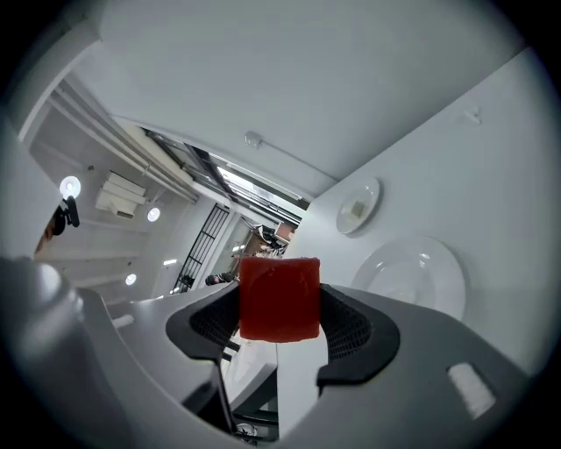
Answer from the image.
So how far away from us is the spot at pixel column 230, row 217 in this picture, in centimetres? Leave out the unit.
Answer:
480.4
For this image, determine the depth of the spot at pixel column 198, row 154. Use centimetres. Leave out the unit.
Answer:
174.8
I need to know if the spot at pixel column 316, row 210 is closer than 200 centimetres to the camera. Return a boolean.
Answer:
True
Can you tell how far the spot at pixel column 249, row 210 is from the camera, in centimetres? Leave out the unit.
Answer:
409.5
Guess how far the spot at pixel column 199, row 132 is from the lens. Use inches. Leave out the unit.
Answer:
30.7
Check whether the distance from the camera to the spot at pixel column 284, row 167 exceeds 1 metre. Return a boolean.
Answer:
False
